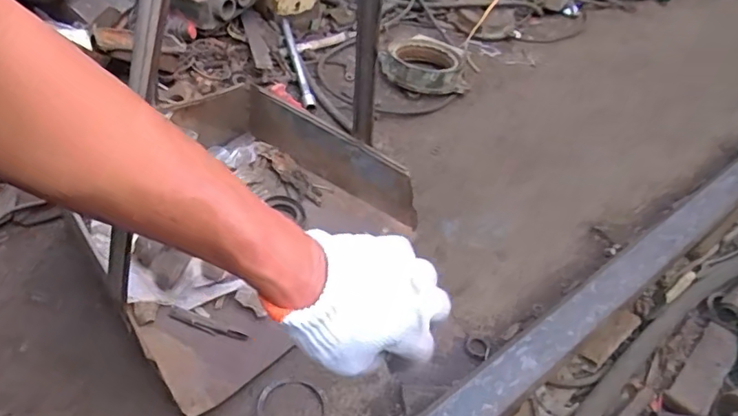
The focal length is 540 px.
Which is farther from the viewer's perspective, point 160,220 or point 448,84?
point 448,84

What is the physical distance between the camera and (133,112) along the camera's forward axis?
32.3 cm

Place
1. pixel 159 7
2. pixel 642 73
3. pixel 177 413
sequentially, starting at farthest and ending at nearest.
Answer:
1. pixel 642 73
2. pixel 177 413
3. pixel 159 7

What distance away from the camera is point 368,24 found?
1.916 ft

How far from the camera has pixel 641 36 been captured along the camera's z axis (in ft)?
3.851

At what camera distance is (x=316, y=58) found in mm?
989

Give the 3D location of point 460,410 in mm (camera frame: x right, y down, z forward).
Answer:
(75, 169, 465)

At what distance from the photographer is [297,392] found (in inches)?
21.66

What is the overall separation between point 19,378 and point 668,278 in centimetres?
73.7

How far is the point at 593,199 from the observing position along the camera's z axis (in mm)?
808

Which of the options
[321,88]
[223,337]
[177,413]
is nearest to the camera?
[177,413]

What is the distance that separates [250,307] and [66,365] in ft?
0.620

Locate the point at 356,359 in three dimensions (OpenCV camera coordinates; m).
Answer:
(-0.009, 0.101, 0.368)

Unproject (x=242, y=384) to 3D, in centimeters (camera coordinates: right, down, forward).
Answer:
(-12.8, 17.7, 54.4)

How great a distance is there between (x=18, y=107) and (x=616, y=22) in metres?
1.262

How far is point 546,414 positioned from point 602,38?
88.0 centimetres

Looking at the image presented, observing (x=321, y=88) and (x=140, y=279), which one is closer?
(x=140, y=279)

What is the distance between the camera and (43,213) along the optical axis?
2.100 ft

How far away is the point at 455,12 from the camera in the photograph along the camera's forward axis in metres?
1.132

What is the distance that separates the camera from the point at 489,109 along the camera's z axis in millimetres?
935

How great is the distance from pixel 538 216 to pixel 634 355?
0.759 feet

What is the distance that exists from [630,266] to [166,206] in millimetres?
496
